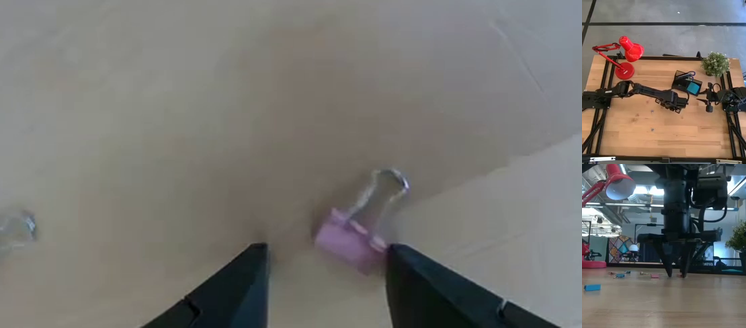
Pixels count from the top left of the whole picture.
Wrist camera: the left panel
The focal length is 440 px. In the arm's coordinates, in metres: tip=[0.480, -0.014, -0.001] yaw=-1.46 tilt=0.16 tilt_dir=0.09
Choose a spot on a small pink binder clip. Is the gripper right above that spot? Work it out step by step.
Small pink binder clip: pixel (352, 226)
Going straight down, the gripper lands at: (314, 260)
Gap right in the picture ≈ 0.010 m
Gap up in the picture ≈ 0.009 m
Picture right, in the arm's axes = (cos(yaw), sin(yaw)) = (cos(-1.46), sin(-1.46)) = (0.111, -0.994)
Picture up, in the arm's axes = (-sin(yaw), cos(yaw)) = (0.994, 0.111)
Move = gap right × picture right + gap up × picture up = 0.010 × (0.111, -0.994) + 0.009 × (0.994, 0.111) = (0.010, -0.009) m
Goal = tip + move = (0.480, -0.014) + (0.010, -0.009) = (0.490, -0.023) m
Length of the move = √(0.010² + (-0.009)²) = 0.013 m
Lined up (within 0.02 m)? 0.013 < 0.02, so yes
